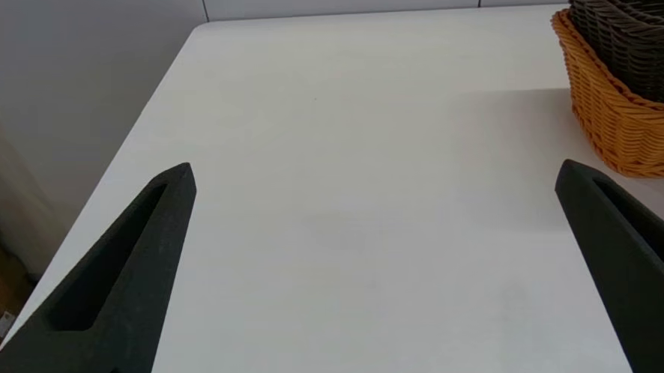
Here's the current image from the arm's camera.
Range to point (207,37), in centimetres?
68.0
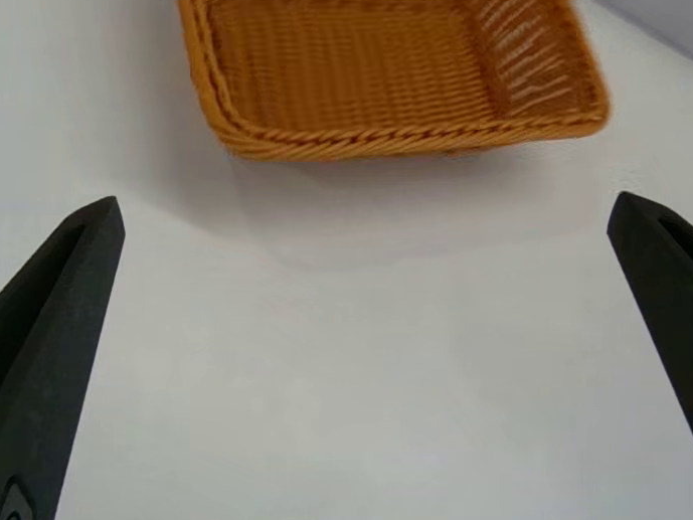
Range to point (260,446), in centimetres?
37.8
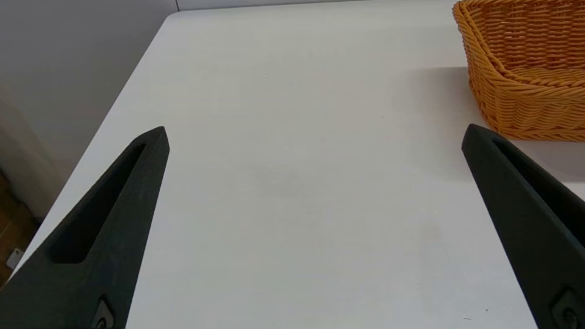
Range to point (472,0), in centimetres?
45.6
